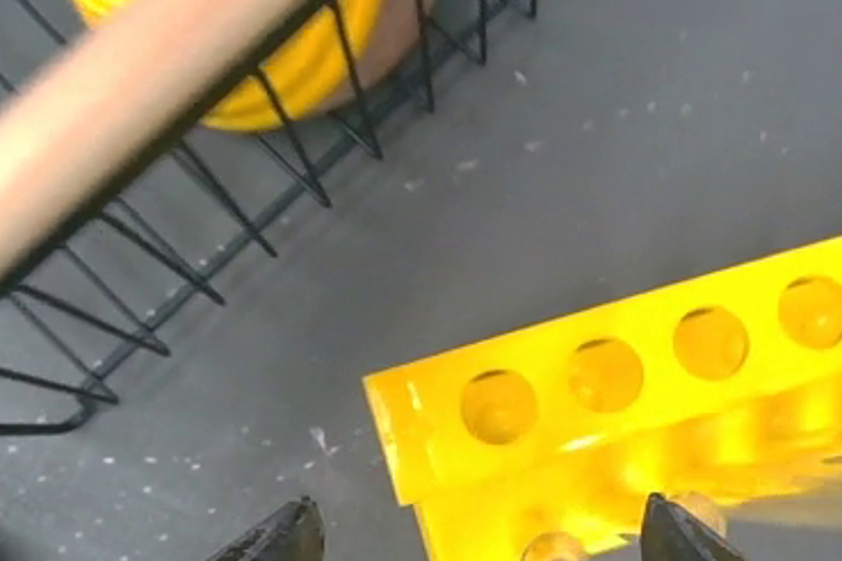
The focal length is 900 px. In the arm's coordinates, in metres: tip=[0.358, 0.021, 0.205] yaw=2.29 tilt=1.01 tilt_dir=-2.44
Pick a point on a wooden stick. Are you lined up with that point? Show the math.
Wooden stick: pixel (117, 87)
Where the gripper would land if lowered straight down: (476, 523)
Offset right in the image ≈ -0.063 m
Offset up in the image ≈ 0.074 m
Image right, in the arm's axes = (cos(yaw), sin(yaw)) = (cos(2.29), sin(2.29)) = (-0.659, 0.752)
Image up, in the arm's axes = (-sin(yaw), cos(yaw)) = (-0.752, -0.659)
Move = offset right × image right + offset up × image up = -0.063 × (-0.659, 0.752) + 0.074 × (-0.752, -0.659) = (-0.014, -0.096) m
Goal = tip + move = (0.358, 0.021) + (-0.014, -0.096) = (0.344, -0.075) m
Length of the move = √((-0.014)² + (-0.096)²) = 0.097 m
Lined up (within 0.02 m)? 0.097 ≥ 0.02, so no
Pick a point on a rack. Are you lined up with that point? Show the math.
Rack: pixel (117, 290)
Where the gripper would land if lowered straight down: (476, 523)
Offset right in the image ≈ -0.141 m
Offset up in the image ≈ 0.088 m
Image right, in the arm's axes = (cos(yaw), sin(yaw)) = (cos(2.29), sin(2.29)) = (-0.659, 0.752)
Image up, in the arm's axes = (-sin(yaw), cos(yaw)) = (-0.752, -0.659)
Move = offset right × image right + offset up × image up = -0.141 × (-0.659, 0.752) + 0.088 × (-0.752, -0.659) = (0.027, -0.164) m
Goal = tip + move = (0.358, 0.021) + (0.027, -0.164) = (0.385, -0.143) m
Length of the move = √(0.027² + (-0.164)²) = 0.166 m
Lined up (within 0.02 m)? 0.166 ≥ 0.02, so no
